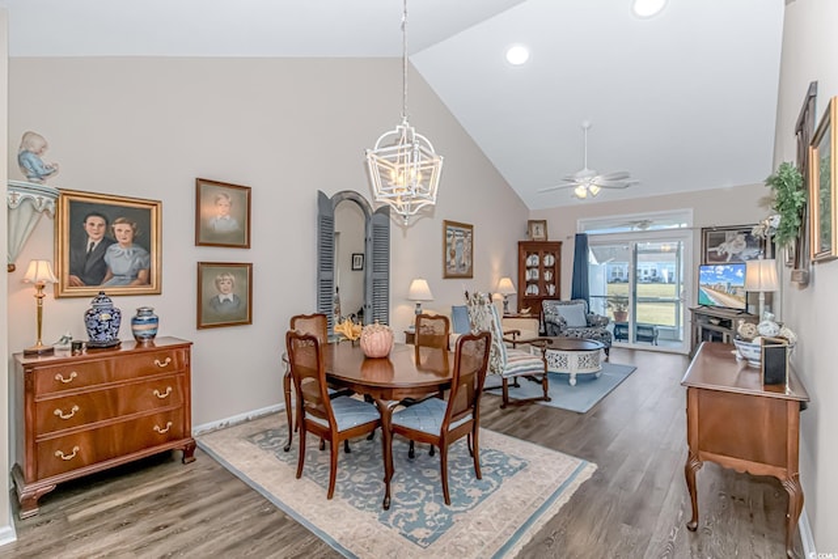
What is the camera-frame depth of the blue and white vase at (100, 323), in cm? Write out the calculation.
Edges: (102, 291), (102, 348)
Actual size parallel to the image plane ~ 37.1 cm
Size in pixels = 348 - 291 = 57 px
Focal length ~ 410 px
Distance = focal length * actual size / size in pixels = 410 * 37.1 / 57 = 266.9 cm
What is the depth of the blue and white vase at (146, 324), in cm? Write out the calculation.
Edges: (145, 306), (145, 342)
Actual size parallel to the image plane ~ 26.1 cm
Size in pixels = 342 - 306 = 36 px
Distance = focal length * actual size / size in pixels = 410 * 26.1 / 36 = 297.2 cm
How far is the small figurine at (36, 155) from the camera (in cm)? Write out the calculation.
Edges: (37, 133), (37, 183)
Actual size parallel to the image plane ~ 29.8 cm
Size in pixels = 183 - 133 = 50 px
Distance = focal length * actual size / size in pixels = 410 * 29.8 / 50 = 244.4 cm
